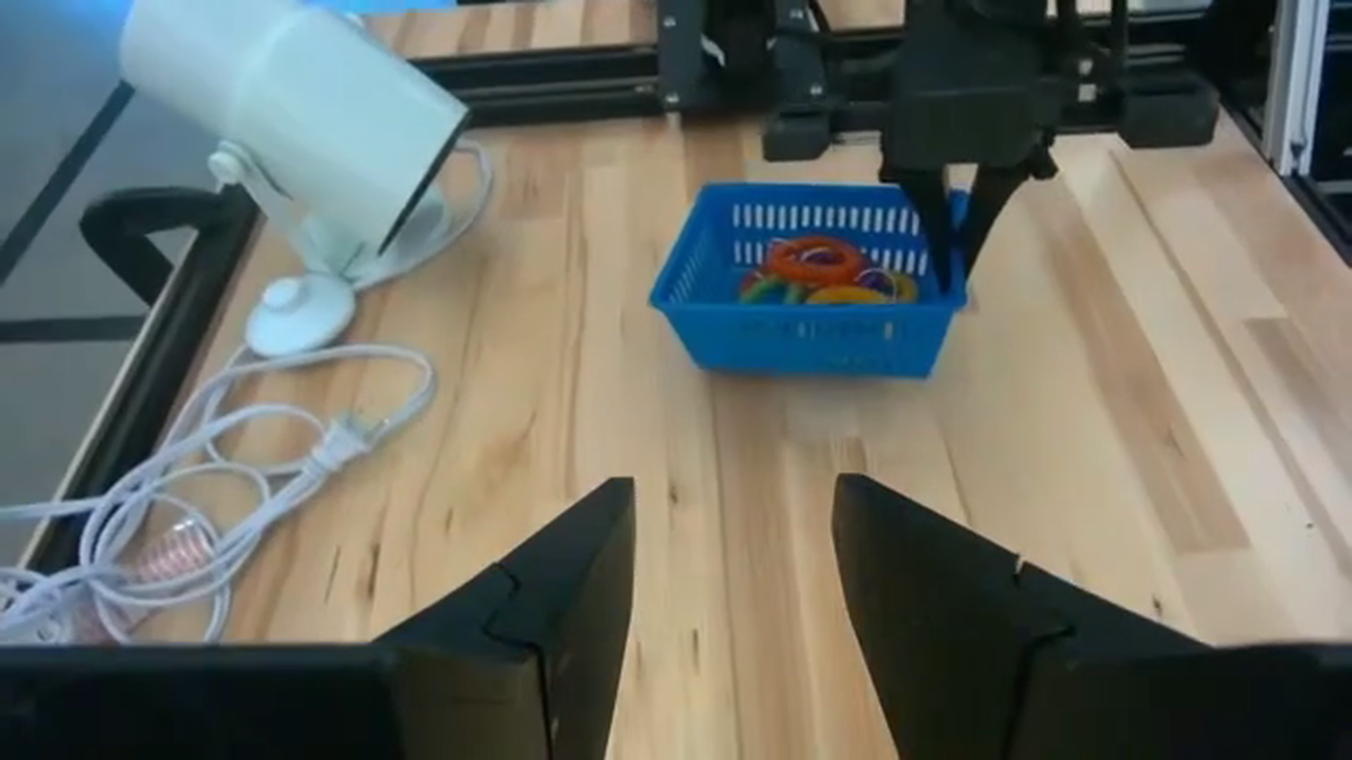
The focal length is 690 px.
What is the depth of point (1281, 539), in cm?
32.9
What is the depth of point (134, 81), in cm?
35.4
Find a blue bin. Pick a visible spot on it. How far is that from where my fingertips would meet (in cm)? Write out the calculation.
Where the fingertips would meet: at (743, 506), depth ≈ 11.0 cm
Blue bin: at (767, 338), depth ≈ 35.6 cm
Ahead = object depth − fingertip depth = 35.6 − 11.0 = 24.6 cm
Right of the fingertips ≈ 3.5 cm
Down from the fingertips ≈ -4.4 cm
Straight-line distance = √(ahead² + right² + down²) = √(24.6² + 3.5² + (-4.4)²) = 25.2 cm
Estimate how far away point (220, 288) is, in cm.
45.2
